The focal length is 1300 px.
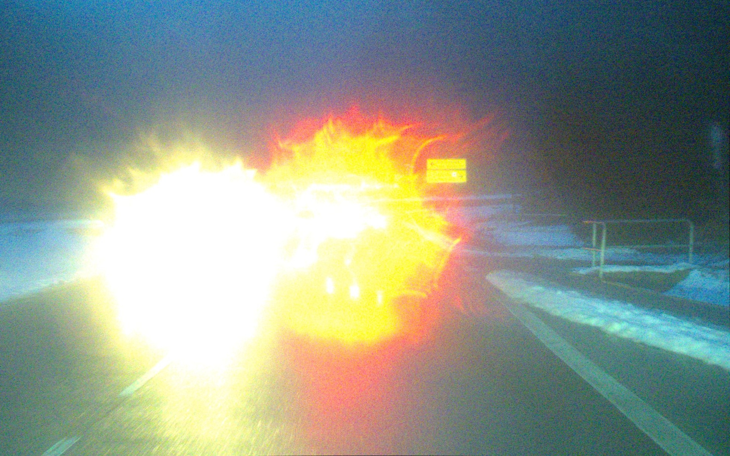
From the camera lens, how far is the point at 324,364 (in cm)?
1257

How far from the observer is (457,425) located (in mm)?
9150

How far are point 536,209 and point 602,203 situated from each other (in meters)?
20.3

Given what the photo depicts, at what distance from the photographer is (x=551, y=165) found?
37305 mm

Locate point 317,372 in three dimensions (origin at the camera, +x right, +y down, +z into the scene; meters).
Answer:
(-0.42, 1.37, 12.09)

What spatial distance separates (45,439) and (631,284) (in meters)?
16.5

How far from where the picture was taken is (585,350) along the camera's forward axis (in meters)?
13.6

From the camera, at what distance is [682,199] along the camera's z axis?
34575mm

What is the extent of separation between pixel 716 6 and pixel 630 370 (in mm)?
14038

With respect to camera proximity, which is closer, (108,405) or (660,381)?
(108,405)

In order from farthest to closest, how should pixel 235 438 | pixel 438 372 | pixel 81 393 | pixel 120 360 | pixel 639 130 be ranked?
1. pixel 639 130
2. pixel 120 360
3. pixel 438 372
4. pixel 81 393
5. pixel 235 438

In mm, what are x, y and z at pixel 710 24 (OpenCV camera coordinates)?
(6472, -3680, 24218)

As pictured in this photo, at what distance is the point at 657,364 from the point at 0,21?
20169 millimetres

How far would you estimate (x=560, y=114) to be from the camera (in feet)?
118

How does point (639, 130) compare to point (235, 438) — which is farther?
point (639, 130)

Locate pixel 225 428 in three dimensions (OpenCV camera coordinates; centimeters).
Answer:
(-95, 141, 901)

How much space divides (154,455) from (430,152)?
2575 inches

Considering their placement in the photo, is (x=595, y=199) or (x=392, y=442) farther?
(x=595, y=199)

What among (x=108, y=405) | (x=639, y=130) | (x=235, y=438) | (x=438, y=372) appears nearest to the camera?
(x=235, y=438)

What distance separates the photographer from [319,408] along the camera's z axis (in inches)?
391

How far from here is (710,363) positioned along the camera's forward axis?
12.5 m

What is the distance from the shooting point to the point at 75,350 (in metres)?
14.2

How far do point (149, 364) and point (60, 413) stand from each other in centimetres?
280
